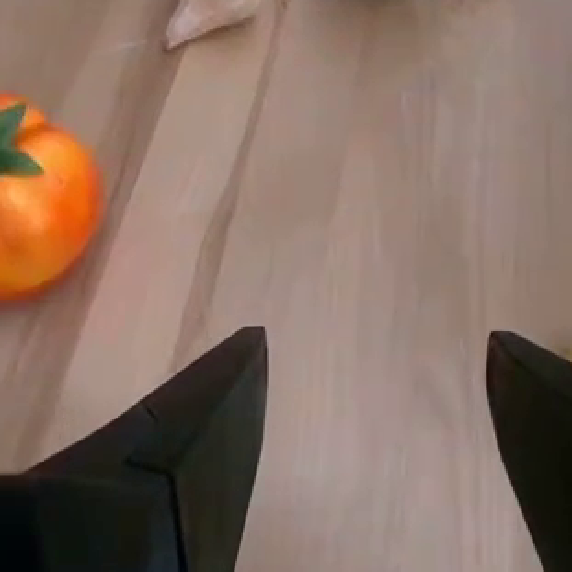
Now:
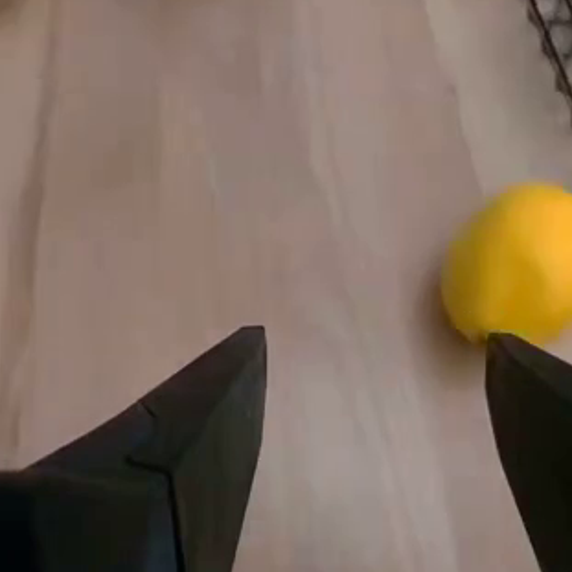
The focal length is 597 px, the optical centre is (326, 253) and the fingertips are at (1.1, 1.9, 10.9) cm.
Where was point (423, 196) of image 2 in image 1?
[550, 299]
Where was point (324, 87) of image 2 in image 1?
[484, 175]
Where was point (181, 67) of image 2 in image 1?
[367, 124]
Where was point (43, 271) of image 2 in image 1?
[222, 284]
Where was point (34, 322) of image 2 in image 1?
[207, 326]
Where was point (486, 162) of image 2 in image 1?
out of view
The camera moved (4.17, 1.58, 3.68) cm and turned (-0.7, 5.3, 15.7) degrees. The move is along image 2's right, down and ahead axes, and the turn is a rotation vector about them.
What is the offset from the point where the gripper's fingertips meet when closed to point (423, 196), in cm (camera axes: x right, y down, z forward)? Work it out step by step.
In image 1: (550, 299)
Lens distortion: small
Without the rotation = (550, 299) rotated by (0.7, -5.3, -15.7) degrees = (492, 237)
Disparity in x = 492 - 423 = 69 px
Pixels from centre = 492 - 326 = 166 px
Depth = (focal length * move right - pixels from centre * move ahead) / disparity = (597 * 4.17 - 166 * 3.68) / 69 = (2489.49 - 610.88) / 69 = 1878.61 / 69 = 27.2 cm
Right of the camera = (x - centre x) * depth / focal length = (423 - 326) * 27.2 / 597 = 4.4 cm
Down from the camera = (y - centre y) * depth / focal length = (196 - 253) * 27.2 / 597 = -2.6 cm
Offset = (right, down, depth) - fingertips = (4.4, -2.6, 27.2) - (1.1, 1.9, 10.9) = (3.3, -4.5, 16.3) cm
Is that point where the fingertips would close? no
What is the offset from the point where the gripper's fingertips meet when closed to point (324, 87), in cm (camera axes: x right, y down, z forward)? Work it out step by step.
In image 1: (484, 175)
Lens distortion: small
Without the rotation = (484, 175) rotated by (0.7, -5.3, -15.7) degrees = (400, 137)
Disparity in x = 400 - 324 = 76 px
Pixels from centre = 400 - 326 = 74 px
Depth = (focal length * move right - pixels from centre * move ahead) / disparity = (597 * 4.17 - 74 * 3.68) / 76 = (2489.49 - 272.32) / 76 = 2217.17 / 76 = 29.2 cm
Right of the camera = (x - centre x) * depth / focal length = (324 - 326) * 29.2 / 597 = -0.1 cm
Down from the camera = (y - centre y) * depth / focal length = (87 - 253) * 29.2 / 597 = -8.1 cm
Offset = (right, down, depth) - fingertips = (-0.1, -8.1, 29.2) - (1.1, 1.9, 10.9) = (-1.2, -10.0, 18.3) cm
Is that point where the fingertips would close? no
